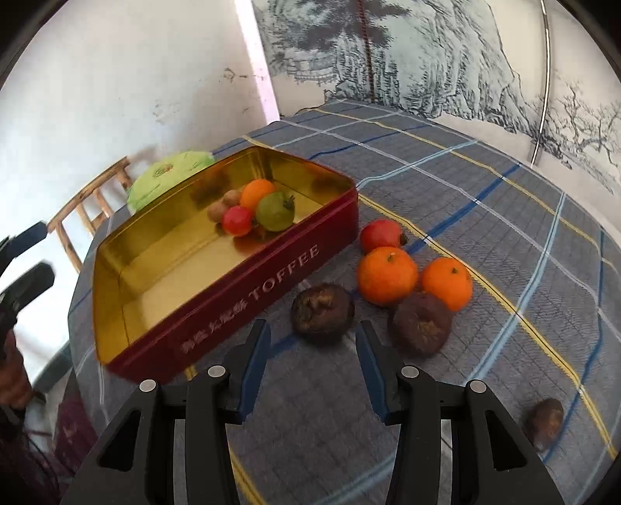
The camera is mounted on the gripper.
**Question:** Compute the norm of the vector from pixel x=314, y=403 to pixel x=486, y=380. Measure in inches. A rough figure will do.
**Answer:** The Euclidean distance from pixel x=314, y=403 to pixel x=486, y=380 measures 4 in.

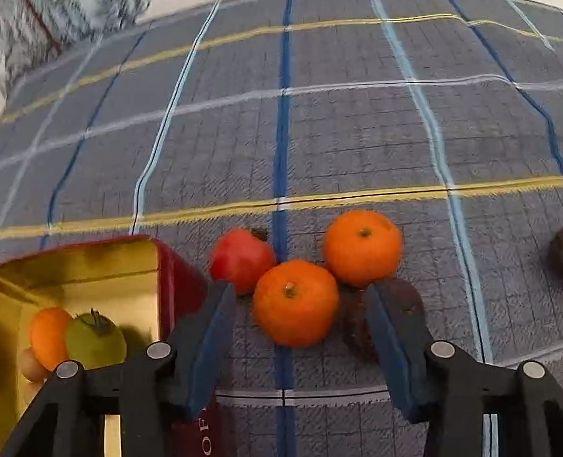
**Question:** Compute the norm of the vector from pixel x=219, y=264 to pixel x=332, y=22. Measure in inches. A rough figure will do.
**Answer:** The Euclidean distance from pixel x=219, y=264 to pixel x=332, y=22 measures 11 in.

